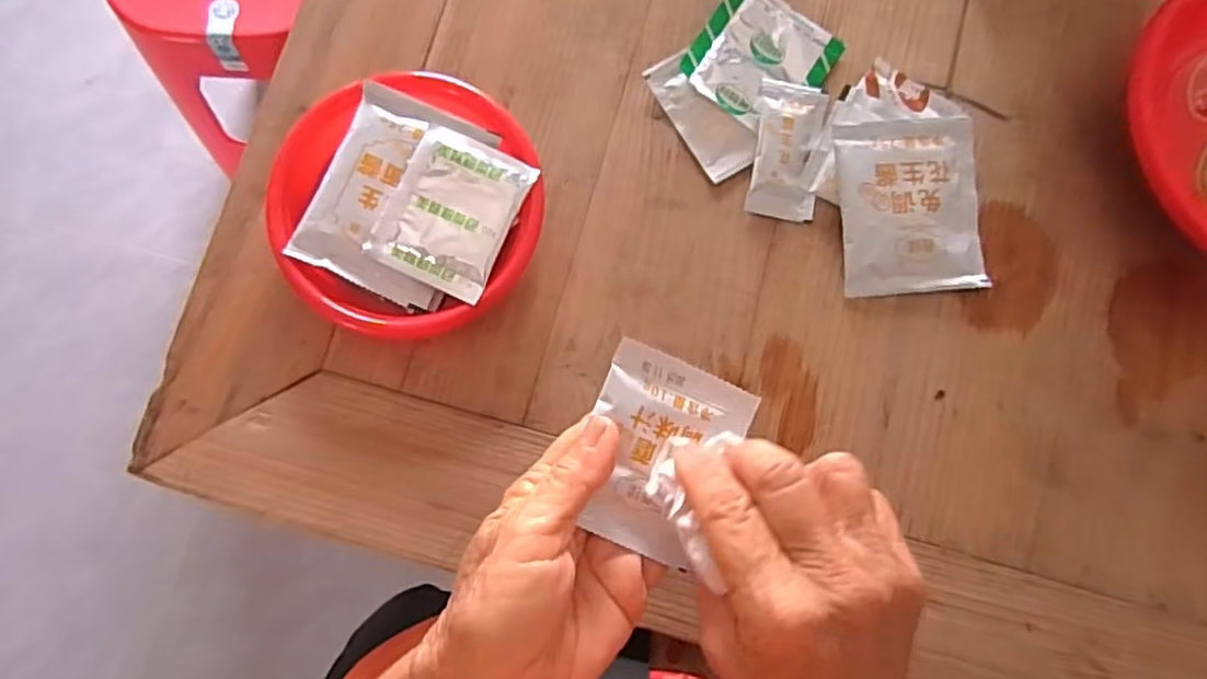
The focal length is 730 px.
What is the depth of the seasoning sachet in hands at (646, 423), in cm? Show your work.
Edges: (693, 365), (616, 543)
Real size ≈ 8.0 cm
Size in the image = √((693 − 616)² + (543 − 365)²) = 194 px
Depth = focal length × real size / size in the image = 730 × 8.0 / 194 = 30.1 cm
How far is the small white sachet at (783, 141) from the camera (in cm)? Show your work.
Edges: (799, 85), (783, 220)
Real size ≈ 7.7 cm
Size in the image = √((799 − 783)² + (220 − 85)²) = 136 px
Depth = focal length × real size / size in the image = 730 × 7.7 / 136 = 41.3 cm
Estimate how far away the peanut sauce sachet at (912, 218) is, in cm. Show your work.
Edges: (907, 118), (920, 293)
Real size ≈ 9.7 cm
Size in the image = √((920 − 907)² + (293 − 118)²) = 175 px
Depth = focal length × real size / size in the image = 730 × 9.7 / 175 = 40.5 cm
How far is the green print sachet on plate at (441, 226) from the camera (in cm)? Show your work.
Edges: (481, 143), (417, 280)
Real size ≈ 8.0 cm
Size in the image = √((481 − 417)² + (280 − 143)²) = 151 px
Depth = focal length × real size / size in the image = 730 × 8.0 / 151 = 38.7 cm
